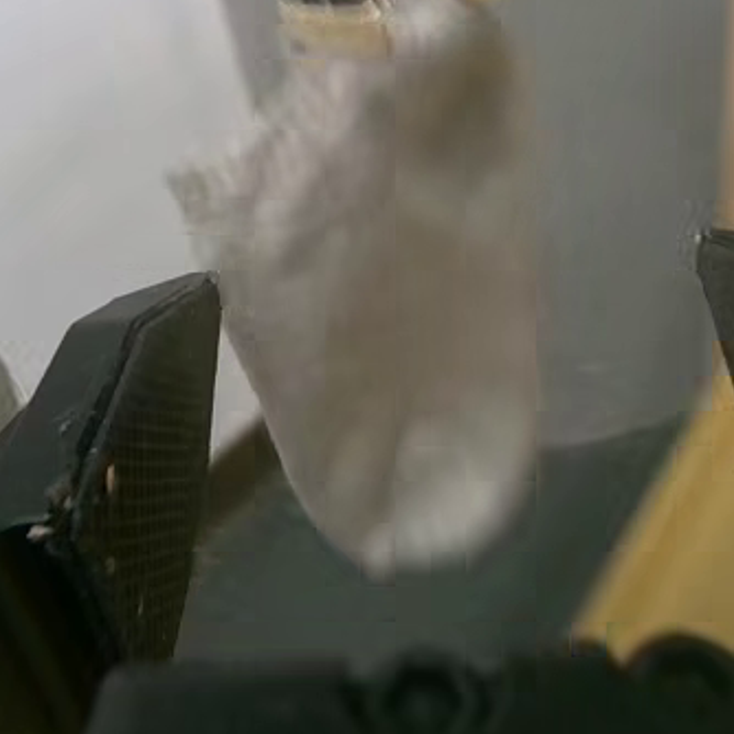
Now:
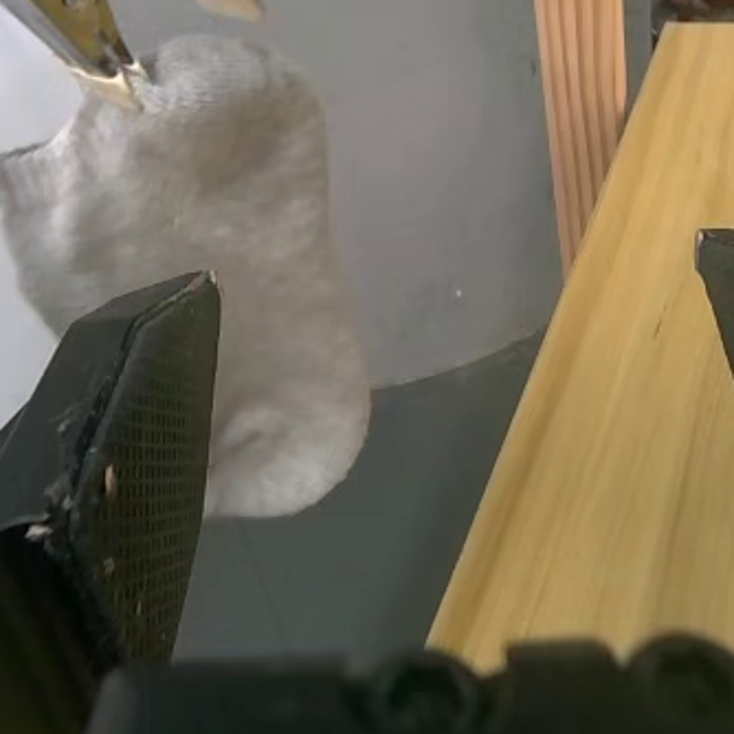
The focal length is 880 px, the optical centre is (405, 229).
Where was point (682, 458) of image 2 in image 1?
out of view
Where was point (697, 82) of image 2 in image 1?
out of view
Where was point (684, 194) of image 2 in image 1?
out of view
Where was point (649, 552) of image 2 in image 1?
out of view
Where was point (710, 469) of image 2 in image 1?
out of view
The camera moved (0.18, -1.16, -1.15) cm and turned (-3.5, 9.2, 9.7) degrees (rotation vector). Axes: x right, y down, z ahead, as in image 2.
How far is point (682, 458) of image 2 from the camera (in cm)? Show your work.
Same point in image 1: out of view, so can't triangulate
Depth ≈ 35.3 cm
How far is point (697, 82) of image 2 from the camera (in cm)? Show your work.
Same point in image 1: out of view, so can't triangulate
Depth ≈ 59.8 cm
